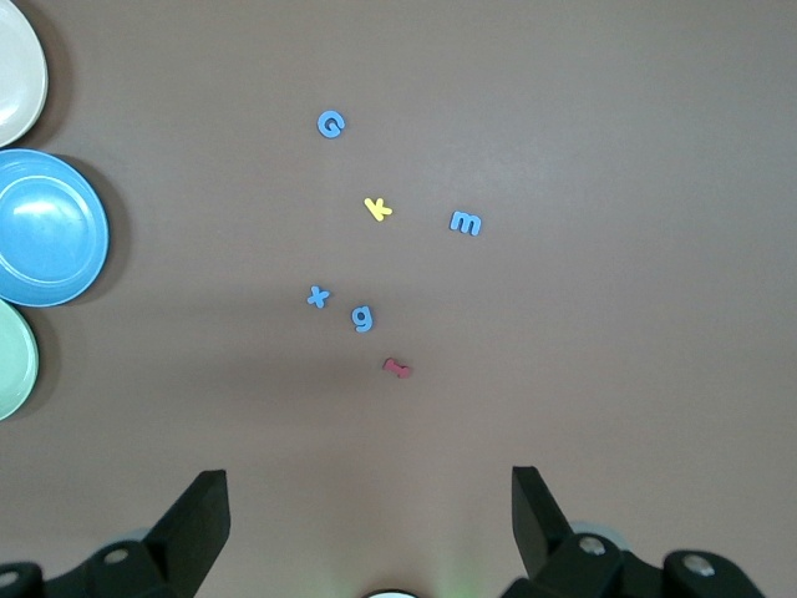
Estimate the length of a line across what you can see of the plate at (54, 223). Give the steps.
True size ~ 18.6 cm
Edges: (54, 157), (54, 304)
Apparent size = 304 - 157 = 147 px
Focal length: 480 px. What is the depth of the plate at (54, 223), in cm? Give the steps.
Distance from the camera = focal length * true size / apparent size = 480 * 18.6 / 147 = 60.7 cm
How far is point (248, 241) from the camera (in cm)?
62.7
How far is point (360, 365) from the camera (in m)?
0.651
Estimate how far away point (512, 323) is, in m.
0.638
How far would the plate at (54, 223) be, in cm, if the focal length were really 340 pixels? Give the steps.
Distance from the camera = focal length * true size / apparent size = 340 * 18.6 / 147 = 43.0 cm
